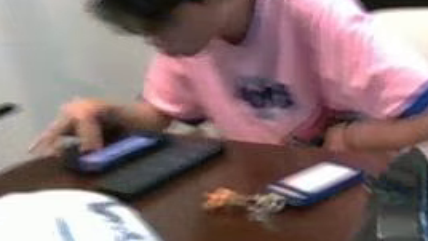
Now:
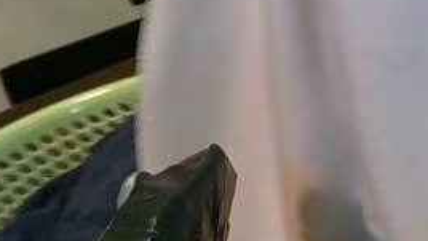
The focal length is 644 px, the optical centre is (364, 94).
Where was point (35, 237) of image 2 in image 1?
out of view
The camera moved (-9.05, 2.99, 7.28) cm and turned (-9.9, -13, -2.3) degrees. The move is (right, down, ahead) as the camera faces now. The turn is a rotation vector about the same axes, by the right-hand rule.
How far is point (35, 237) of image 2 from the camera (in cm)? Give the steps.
Match in image 1: out of view, so can't triangulate
Estimated depth ~ 37.1 cm
